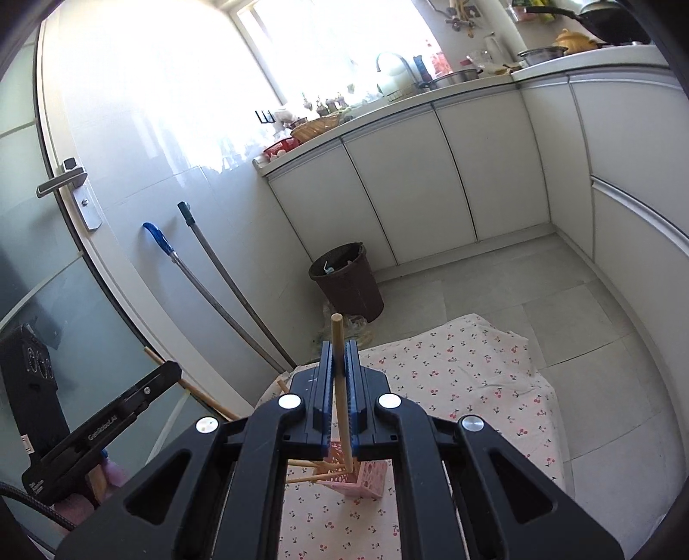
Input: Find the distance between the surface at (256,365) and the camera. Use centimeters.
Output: 83.8 centimeters
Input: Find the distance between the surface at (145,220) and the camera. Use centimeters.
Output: 57.0 centimeters
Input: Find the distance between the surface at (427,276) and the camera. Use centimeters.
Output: 123.9 centimeters
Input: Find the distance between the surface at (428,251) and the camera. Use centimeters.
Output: 120.0 centimeters
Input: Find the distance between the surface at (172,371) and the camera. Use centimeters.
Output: 16.7 centimeters
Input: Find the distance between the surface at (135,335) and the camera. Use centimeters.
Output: 41.4 centimeters
